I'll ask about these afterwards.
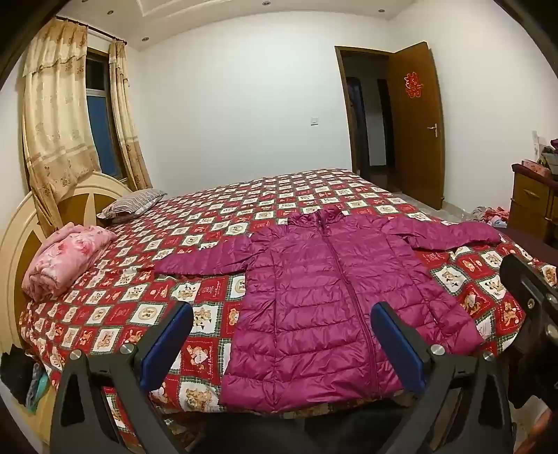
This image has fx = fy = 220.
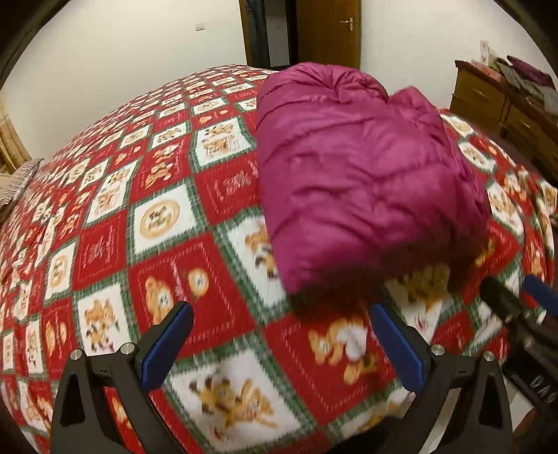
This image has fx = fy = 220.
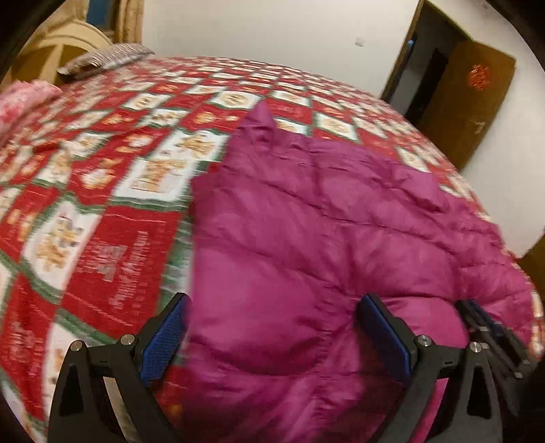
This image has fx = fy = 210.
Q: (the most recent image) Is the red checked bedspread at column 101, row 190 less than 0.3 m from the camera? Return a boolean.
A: True
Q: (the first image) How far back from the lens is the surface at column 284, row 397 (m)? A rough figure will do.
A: 0.25
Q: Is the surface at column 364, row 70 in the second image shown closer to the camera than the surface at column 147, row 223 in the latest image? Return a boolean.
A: False
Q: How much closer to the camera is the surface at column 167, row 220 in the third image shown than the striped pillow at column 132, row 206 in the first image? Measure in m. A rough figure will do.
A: 1.13
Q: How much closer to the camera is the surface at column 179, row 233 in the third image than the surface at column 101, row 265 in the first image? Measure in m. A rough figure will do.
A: 0.57
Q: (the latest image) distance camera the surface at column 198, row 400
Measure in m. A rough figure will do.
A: 0.07
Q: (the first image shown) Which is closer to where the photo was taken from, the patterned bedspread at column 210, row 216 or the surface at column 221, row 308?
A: surface at column 221, row 308
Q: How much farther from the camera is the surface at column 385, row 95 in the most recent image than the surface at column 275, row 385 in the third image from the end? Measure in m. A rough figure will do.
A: 1.47
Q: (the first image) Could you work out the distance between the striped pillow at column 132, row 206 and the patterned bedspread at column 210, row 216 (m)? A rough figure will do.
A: 0.78
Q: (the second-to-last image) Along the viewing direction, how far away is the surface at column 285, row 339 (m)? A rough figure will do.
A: 0.13
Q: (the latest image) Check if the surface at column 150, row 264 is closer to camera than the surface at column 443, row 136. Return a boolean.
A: True
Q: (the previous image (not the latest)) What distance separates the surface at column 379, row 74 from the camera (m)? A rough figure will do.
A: 1.49
